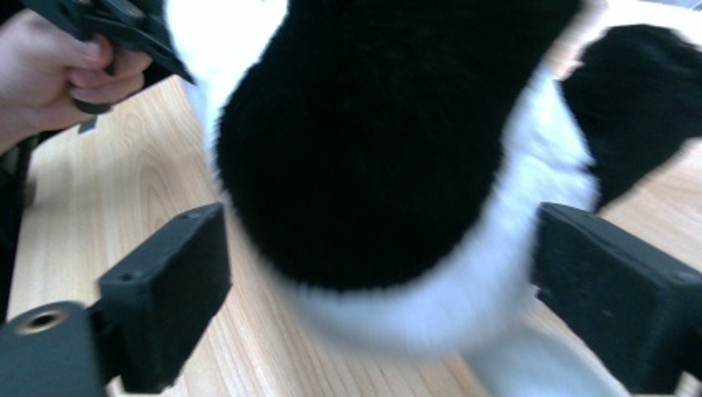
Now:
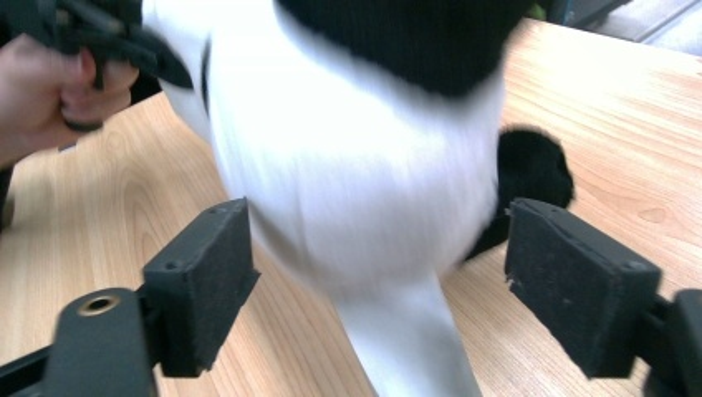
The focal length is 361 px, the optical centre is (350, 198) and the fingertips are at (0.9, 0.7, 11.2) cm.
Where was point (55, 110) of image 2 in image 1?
[63, 89]
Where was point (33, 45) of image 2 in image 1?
[46, 23]
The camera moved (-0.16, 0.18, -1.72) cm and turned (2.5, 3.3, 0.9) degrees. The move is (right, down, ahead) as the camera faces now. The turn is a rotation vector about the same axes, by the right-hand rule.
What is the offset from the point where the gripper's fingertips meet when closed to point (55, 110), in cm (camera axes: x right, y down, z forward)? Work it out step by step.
In image 1: (63, 89)
Lens distortion: small
With the camera's turn undone = (63, 89) rotated by (-2.5, -3.3, -0.9) degrees = (30, 106)
Parallax in x = 30 - 55 = -25 px
Pixels from centre = 30 - 350 = -320 px
Depth = (focal length * move right - pixels from centre * move ahead) / parallax = (361 * (-0.16) - (-320) * (-1.72)) / (-25) = (-57.76 - 550.4) / (-25) = -608.16 / (-25) = 24.3 cm
Right of the camera: about -20.1 cm
Down from the camera: about -6.0 cm
Offset = (right, down, depth) - fingertips = (-20.1, -6.0, 24.3) - (0.9, 0.7, 11.2) = (-21.0, -6.7, 13.1) cm
Would closing now pinch that exact spot? no
